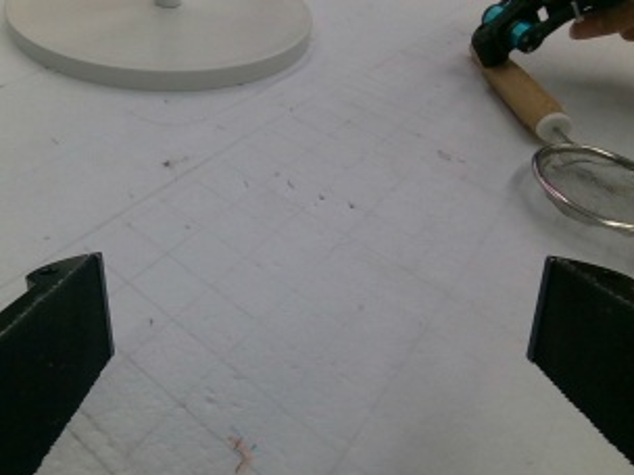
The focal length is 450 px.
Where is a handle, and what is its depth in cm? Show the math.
Location: (530, 103)
Opposite edges: (509, 105), (535, 79)
Size in the image = sqrt((535 - 509)**2 + (105 - 79)**2) = 37 px
Real size ~ 2.4 cm
Depth = focal length * real size / size in the image = 450 * 2.4 / 37 = 29.2 cm
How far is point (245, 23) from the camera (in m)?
0.32
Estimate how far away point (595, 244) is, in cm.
21.4
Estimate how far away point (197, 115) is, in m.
0.25
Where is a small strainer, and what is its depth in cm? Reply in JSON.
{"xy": [605, 190], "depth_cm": 24.6}
